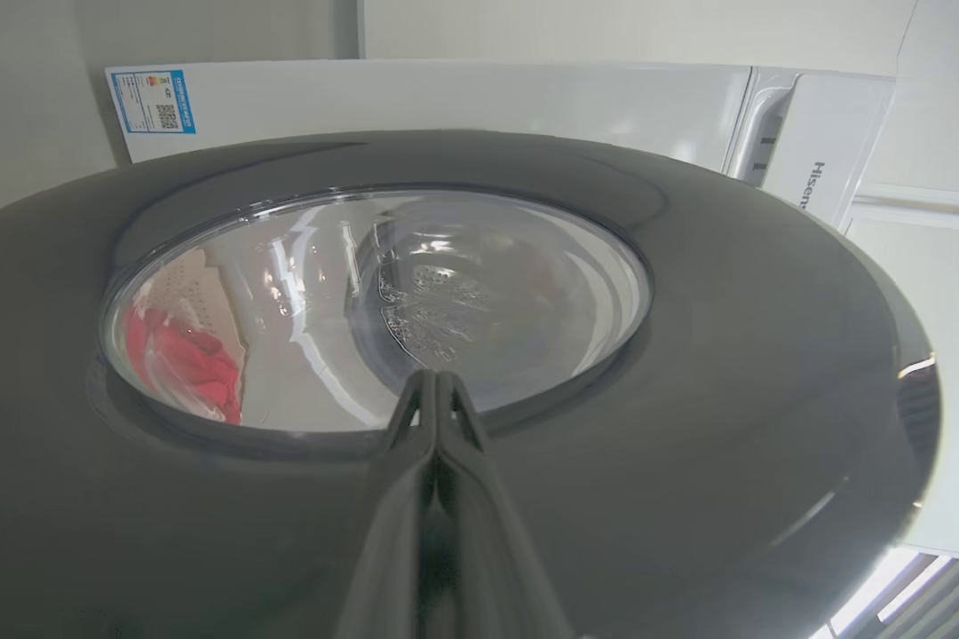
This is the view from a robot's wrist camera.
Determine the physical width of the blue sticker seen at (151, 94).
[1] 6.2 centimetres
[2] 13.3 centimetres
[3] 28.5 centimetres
1
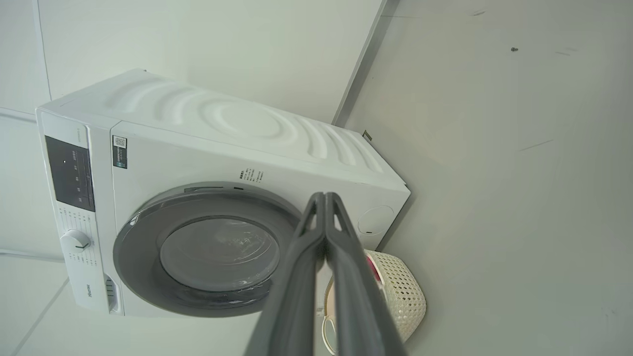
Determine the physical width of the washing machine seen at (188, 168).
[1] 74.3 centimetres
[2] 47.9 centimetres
1
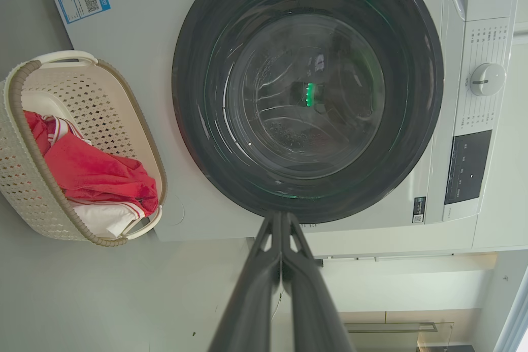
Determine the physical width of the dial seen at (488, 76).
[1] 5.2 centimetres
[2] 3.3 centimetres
1
